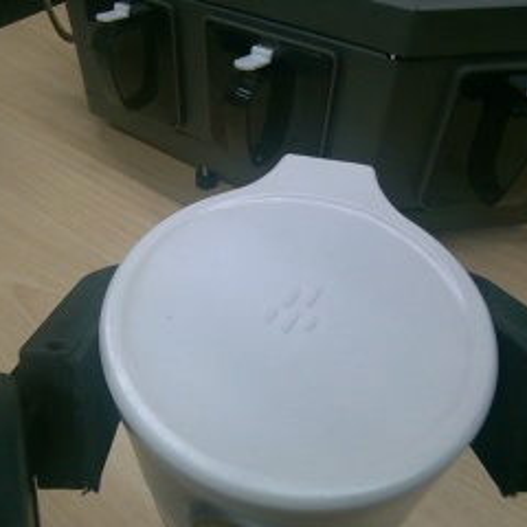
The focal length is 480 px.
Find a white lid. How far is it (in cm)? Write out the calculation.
Location: (299, 341)
Endpoints: (172, 216), (422, 481)
Size in the image = sqrt((422 - 172)**2 + (481 - 216)**2) = 364 px
Physical size ~ 5.9 cm
Distance from the camera = focal length * physical size / size in the image = 480 * 5.9 / 364 = 7.8 cm
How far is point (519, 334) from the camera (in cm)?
7.6
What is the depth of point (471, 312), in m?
0.077
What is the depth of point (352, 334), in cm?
7.5
